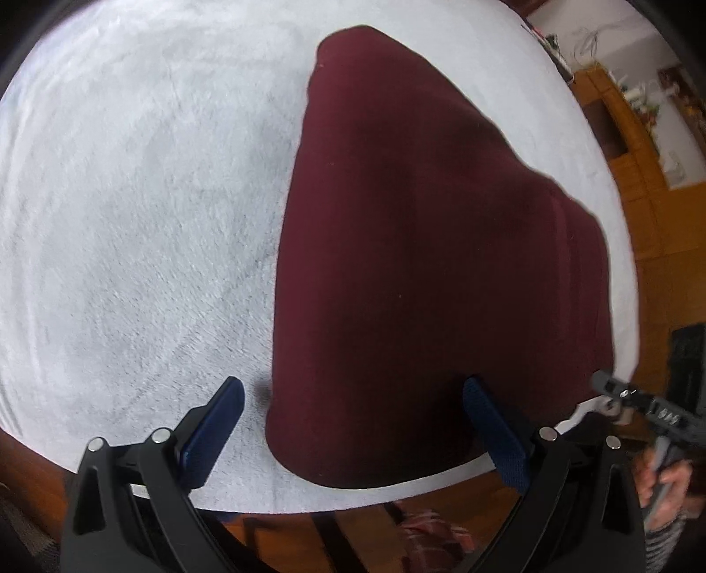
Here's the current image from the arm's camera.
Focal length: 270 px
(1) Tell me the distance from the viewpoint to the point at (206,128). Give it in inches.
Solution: Measured from the camera, the point at (206,128) is 5.5 inches away.
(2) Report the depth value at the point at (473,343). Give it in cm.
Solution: The point at (473,343) sits 12.4 centimetres from the camera.
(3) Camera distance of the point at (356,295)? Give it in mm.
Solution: The range from the camera to the point at (356,295) is 114 millimetres.
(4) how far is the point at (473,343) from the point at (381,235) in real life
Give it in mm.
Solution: The point at (381,235) and the point at (473,343) are 69 millimetres apart.
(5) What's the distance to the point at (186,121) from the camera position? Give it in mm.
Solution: The depth of the point at (186,121) is 133 millimetres.
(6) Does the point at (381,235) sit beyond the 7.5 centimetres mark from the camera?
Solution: yes
